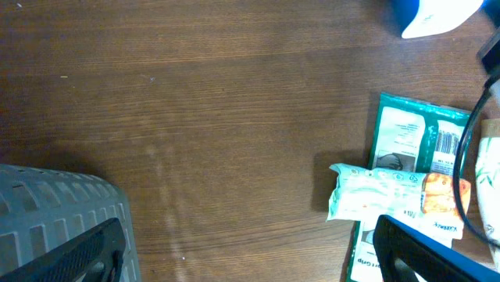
> How far away along the pointing direction is the mint packet at 419,125 from the gripper fingertips? Tell me briefly.
26.0 cm from the fingertips.
> Which way must you shift to be aligned with the mint packet at 419,125: left or right? Tell me briefly.
Right, as far as I can tell.
